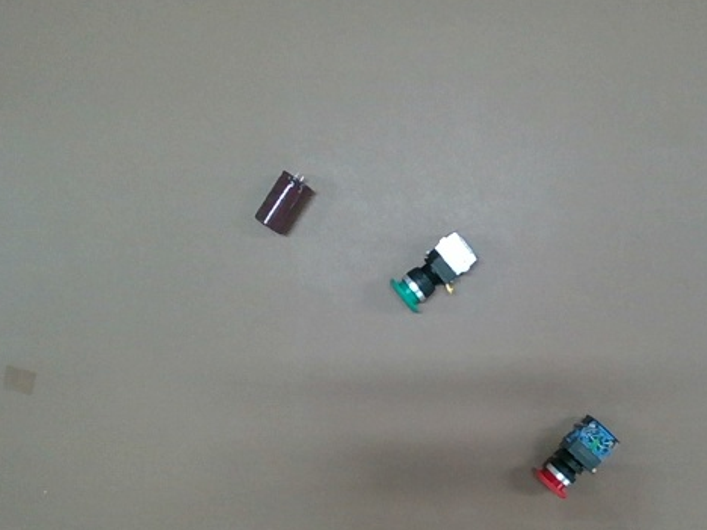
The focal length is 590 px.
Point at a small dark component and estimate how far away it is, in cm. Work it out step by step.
Pixel: (284, 203)
Endpoints: (268, 227), (301, 177)
Apparent size = sqrt((301 - 268)^2 + (227 - 177)^2) = 60 px
True size: about 5.4 cm
Depth = focal length * true size / apparent size = 590 * 5.4 / 60 = 53.1 cm
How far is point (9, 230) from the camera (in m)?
0.556
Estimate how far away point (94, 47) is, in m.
0.534
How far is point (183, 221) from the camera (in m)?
0.552
